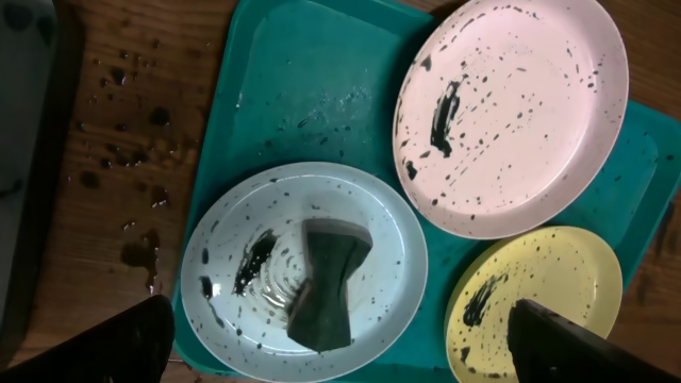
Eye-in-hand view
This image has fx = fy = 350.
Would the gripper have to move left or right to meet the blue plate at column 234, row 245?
left

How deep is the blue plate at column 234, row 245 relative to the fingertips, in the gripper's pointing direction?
around 15 cm

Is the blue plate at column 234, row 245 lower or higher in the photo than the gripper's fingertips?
higher

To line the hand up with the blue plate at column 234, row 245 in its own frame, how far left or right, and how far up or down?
8 cm left and 8 cm down

